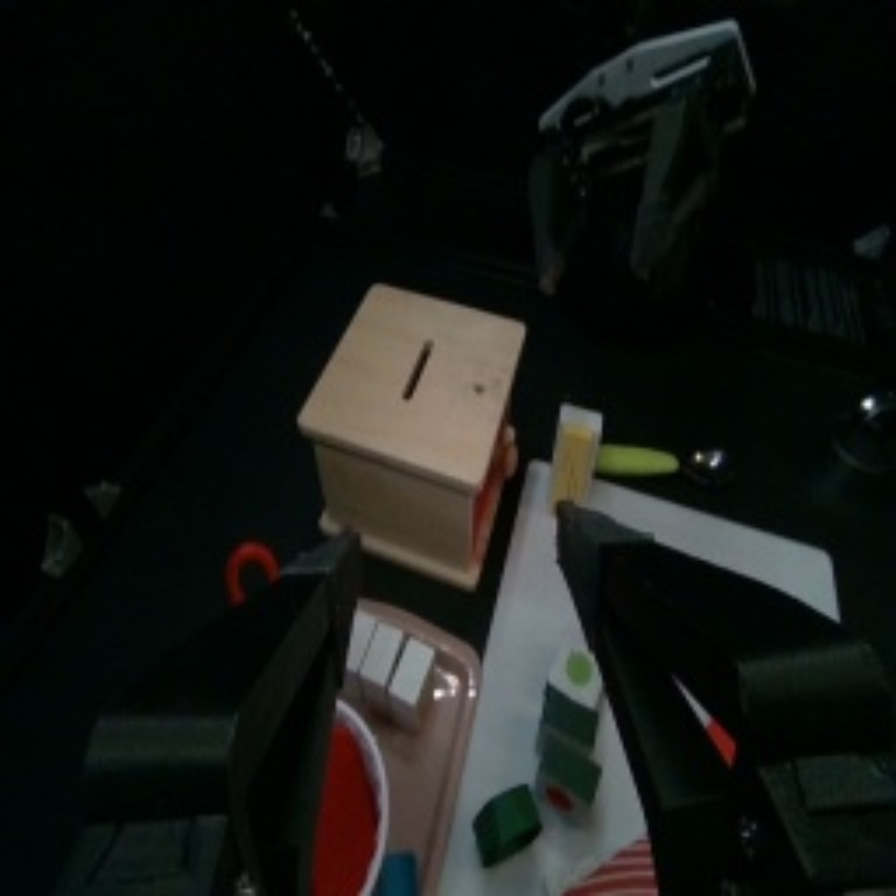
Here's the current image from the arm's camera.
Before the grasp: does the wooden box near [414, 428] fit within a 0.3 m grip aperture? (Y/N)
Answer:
Y
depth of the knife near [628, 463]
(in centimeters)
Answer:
50.1 cm
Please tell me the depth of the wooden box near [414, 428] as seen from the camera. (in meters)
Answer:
0.401 m
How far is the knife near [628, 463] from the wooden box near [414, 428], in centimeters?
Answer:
21.5 cm
